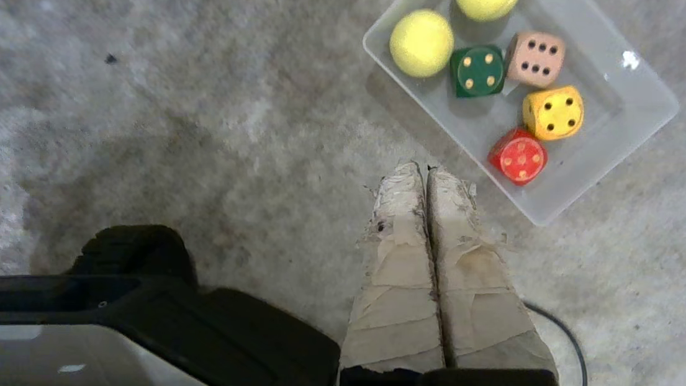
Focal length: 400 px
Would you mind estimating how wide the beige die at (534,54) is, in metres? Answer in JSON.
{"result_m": 0.055}
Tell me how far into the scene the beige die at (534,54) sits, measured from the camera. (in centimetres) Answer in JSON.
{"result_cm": 39.0}
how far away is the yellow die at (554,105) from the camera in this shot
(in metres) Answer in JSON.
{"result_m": 0.400}
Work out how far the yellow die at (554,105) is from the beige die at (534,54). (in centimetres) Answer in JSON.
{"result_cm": 5.4}
